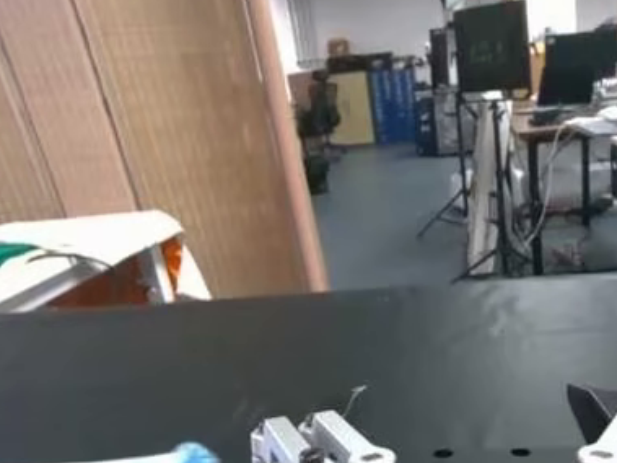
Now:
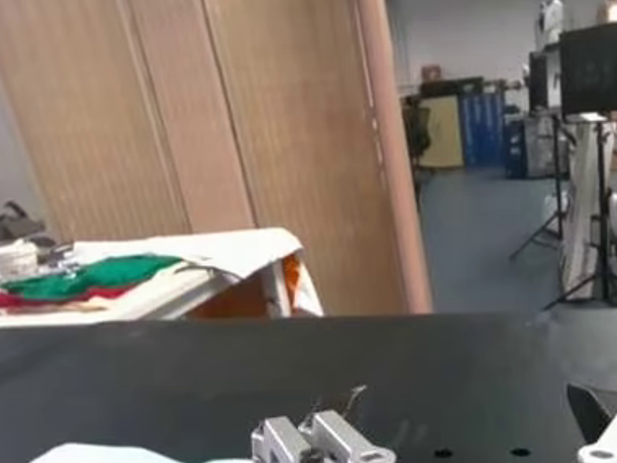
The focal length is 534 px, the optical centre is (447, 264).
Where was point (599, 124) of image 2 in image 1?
[495, 103]
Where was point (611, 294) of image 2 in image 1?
[510, 267]
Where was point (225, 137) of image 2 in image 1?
[97, 112]
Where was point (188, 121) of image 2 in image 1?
[51, 93]
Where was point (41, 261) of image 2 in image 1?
out of view
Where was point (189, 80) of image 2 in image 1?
[50, 48]
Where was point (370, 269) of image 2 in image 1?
[266, 250]
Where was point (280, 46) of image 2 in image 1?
[155, 14]
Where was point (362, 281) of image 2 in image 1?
[258, 262]
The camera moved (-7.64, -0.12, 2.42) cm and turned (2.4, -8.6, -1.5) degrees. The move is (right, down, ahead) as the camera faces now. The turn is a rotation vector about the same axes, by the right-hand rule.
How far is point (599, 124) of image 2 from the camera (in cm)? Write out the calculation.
Match in image 1: (495, 103)
Lens distortion: small
With the camera's turn undone = (495, 103) rotated by (-2.4, 8.6, 1.5) degrees = (580, 126)
Disparity in x = 580 - 599 = -19 px
Pixels from centre = 580 - 447 = 133 px
Depth = (focal length * move right - pixels from centre * move ahead) / disparity = (534 * (-7.64) - 133 * 2.42) / (-19) = (-4079.76 - 321.86) / (-19) = -4401.62 / (-19) = 231.7 cm
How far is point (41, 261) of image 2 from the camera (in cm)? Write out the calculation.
Match in image 1: out of view, so can't triangulate
Estimated depth ≈ 105.1 cm
